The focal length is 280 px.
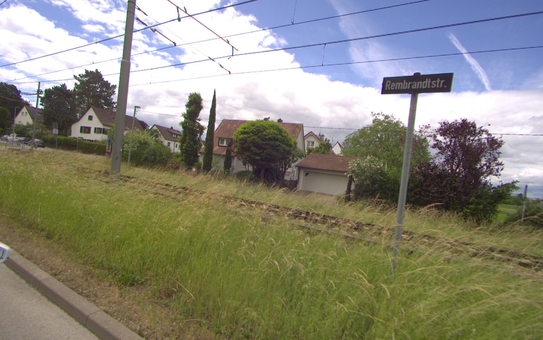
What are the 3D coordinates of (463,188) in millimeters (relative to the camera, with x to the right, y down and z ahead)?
(11594, 613, 16947)

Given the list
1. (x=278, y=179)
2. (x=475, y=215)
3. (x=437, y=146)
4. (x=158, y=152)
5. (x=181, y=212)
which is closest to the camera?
(x=181, y=212)

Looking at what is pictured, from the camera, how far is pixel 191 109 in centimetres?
3063

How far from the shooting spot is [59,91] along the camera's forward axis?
76388 millimetres

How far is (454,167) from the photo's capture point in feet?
58.5

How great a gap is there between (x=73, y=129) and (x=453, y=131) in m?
73.9

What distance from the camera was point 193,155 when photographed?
31266 mm

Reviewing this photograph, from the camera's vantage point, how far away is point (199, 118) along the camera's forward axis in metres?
31.8

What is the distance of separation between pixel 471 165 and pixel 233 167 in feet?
85.7

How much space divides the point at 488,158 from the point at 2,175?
21.4 meters

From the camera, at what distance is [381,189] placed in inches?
758

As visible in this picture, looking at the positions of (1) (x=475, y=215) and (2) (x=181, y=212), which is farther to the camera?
(1) (x=475, y=215)

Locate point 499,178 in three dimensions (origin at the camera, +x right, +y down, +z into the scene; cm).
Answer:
(1281, 3, 1574)

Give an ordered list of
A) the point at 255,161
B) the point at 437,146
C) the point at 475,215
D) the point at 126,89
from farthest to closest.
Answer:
the point at 255,161 → the point at 437,146 → the point at 475,215 → the point at 126,89

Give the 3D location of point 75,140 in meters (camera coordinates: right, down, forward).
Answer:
(-37.50, -6.82, 52.95)

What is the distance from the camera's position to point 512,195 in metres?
15.8

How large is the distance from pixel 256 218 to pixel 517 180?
17.0 m

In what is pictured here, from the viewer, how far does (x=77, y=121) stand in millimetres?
63534

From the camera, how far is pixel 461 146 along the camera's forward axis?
54.7ft

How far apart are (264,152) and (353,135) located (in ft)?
57.4

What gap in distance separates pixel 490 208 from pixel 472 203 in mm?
926

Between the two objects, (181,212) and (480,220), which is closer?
(181,212)
